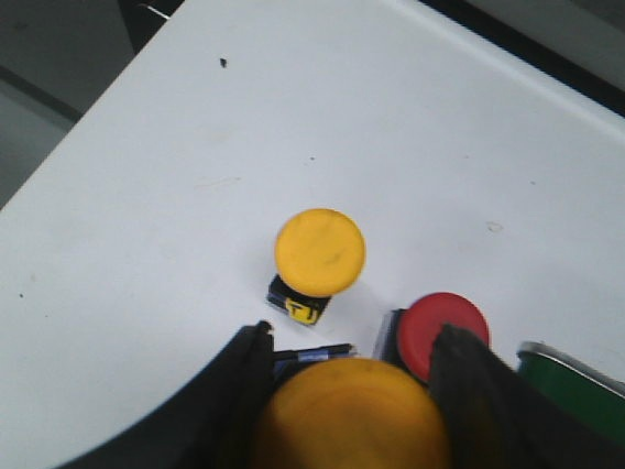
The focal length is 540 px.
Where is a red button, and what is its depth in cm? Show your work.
Position in the image: (421, 322)
Opposite edges: (401, 353), (477, 308)
Apparent span = √((477 - 401)² + (353 - 308)²) = 88 px
Actual span ≈ 3.7 cm
Distance from the camera = focal length × actual span / apparent span = 540 × 3.7 / 88 = 22.7 cm
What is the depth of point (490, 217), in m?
0.319
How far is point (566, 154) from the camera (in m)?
0.340
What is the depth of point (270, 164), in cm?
30.8
